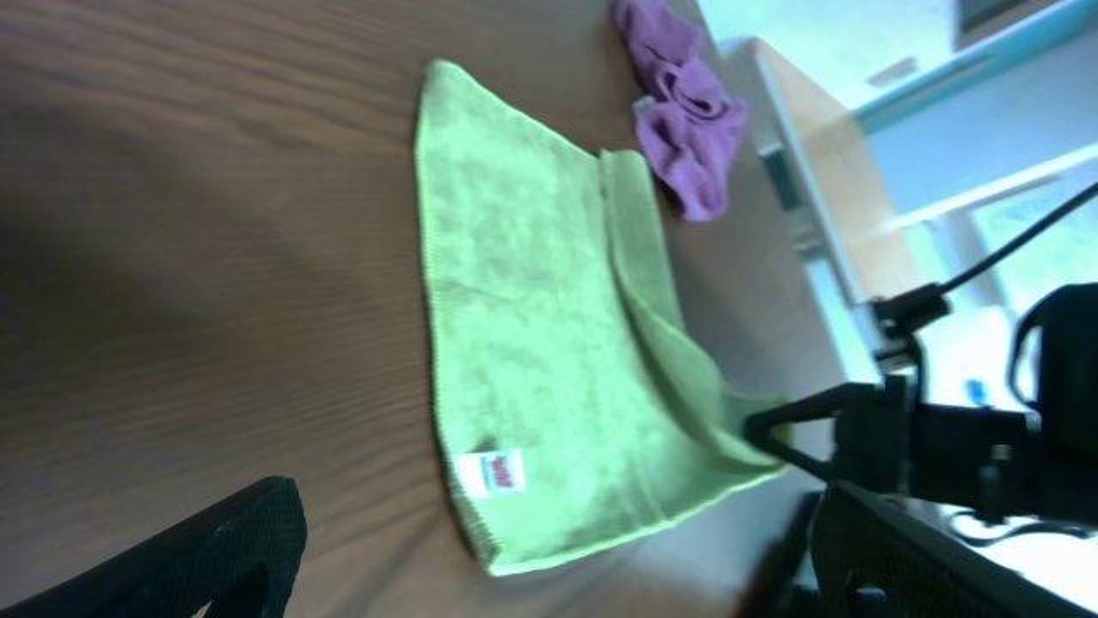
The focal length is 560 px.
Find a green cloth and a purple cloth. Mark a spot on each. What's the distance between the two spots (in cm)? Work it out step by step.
Green cloth: at (577, 380), depth: about 36.8 cm
Purple cloth: at (688, 127), depth: about 58.0 cm
Offset across the image: about 26.8 cm
Depth offset = 58.0 - 36.8 = 21.2 cm
Total distance = sqrt(offset across the image^2 + depth offset^2) = sqrt(26.8^2 + 21.2^2) = 34.2 cm
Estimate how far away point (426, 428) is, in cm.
27.0
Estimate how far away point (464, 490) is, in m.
0.266
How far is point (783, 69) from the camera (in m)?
1.318
